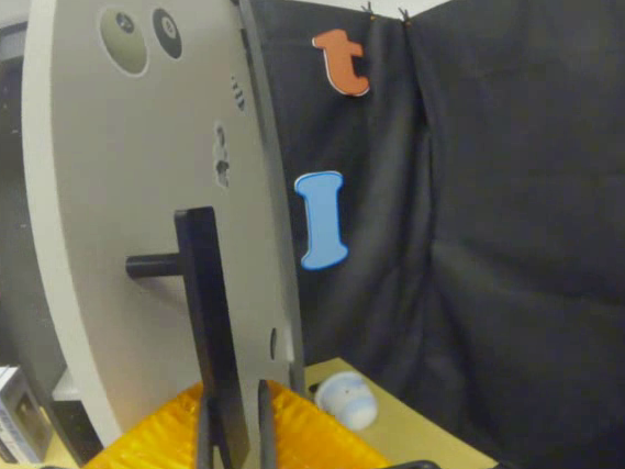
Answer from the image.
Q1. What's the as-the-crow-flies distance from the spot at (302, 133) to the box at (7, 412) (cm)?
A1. 109.9 cm.

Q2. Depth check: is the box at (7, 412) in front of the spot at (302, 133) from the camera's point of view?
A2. Yes.

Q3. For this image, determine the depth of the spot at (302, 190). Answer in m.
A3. 1.014 m.

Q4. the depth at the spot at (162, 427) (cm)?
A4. 9.5 cm.

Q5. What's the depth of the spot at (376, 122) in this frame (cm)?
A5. 113.5 cm.

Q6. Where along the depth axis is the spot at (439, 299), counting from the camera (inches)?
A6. 49.8 in.

